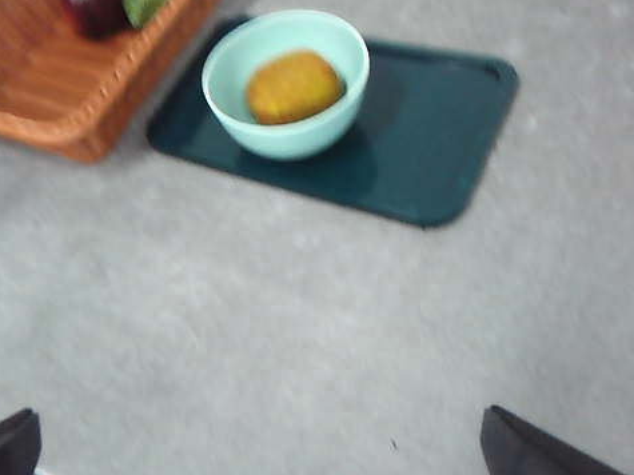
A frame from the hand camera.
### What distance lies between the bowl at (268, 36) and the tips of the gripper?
My estimate: 41.3 cm.

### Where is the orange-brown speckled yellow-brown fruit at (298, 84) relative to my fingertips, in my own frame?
The fingertips need to go 2.8 cm to the right, 4.8 cm up and 36.2 cm forward.

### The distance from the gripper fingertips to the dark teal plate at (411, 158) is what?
Around 35.9 cm, I'd say.

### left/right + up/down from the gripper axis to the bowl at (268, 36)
The sideways and vertical offset from the gripper's axis to the bowl at (268, 36) is 0.7 cm to the right and 8.1 cm up.

